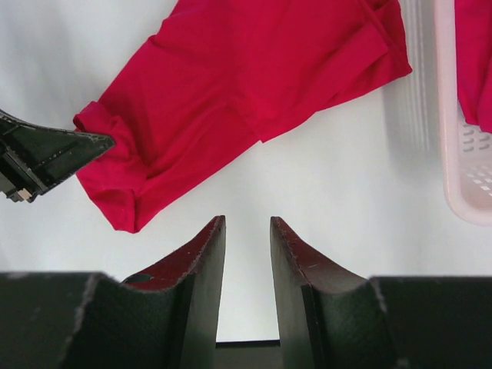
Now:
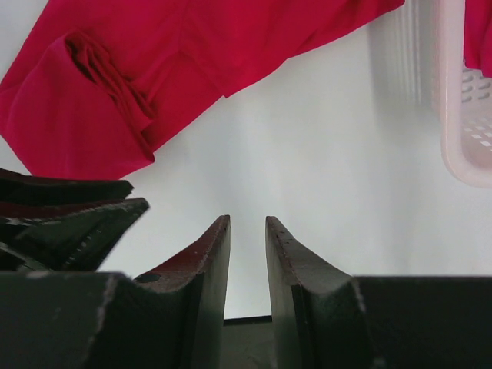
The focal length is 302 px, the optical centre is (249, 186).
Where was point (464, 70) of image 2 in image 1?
[465, 125]
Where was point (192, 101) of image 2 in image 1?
[233, 144]
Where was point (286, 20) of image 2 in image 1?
[315, 83]
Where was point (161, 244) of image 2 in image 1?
hidden
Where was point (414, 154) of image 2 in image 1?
[425, 194]
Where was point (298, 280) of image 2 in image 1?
on the gripper
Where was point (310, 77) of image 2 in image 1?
[333, 127]
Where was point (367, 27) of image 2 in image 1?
[381, 89]
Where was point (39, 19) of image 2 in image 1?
[116, 78]
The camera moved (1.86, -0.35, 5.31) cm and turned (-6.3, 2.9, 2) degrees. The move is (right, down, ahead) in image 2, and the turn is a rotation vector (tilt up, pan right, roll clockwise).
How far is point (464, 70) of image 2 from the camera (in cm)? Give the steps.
Match in image 1: (465, 125)
Lens distortion: small
Corrected for the turn = (465, 125) rotated by (6.3, -2.9, -2) degrees = (446, 85)
Parallax in x = 446 - 464 = -18 px
Pixels from centre = 446 - 249 = 197 px
Depth = (focal length · move right - pixels from centre · move ahead) / parallax = (302 · 1.86 - 197 · 5.31) / (-18) = (561.72 - 1046.07) / (-18) = -484.35 / (-18) = 26.9 cm
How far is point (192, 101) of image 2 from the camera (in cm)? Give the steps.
Match in image 1: (233, 144)
Lens distortion: small
Corrected for the turn = (233, 144) rotated by (6.3, -2.9, -2) degrees = (215, 110)
Parallax in x = 215 - 192 = 23 px
Pixels from centre = 215 - 249 = -34 px
Depth = (focal length · move right - pixels from centre · move ahead) / parallax = (302 · 1.86 - (-34) · 5.31) / 23 = (561.72 - (-180.54)) / 23 = 742.26 / 23 = 32.3 cm
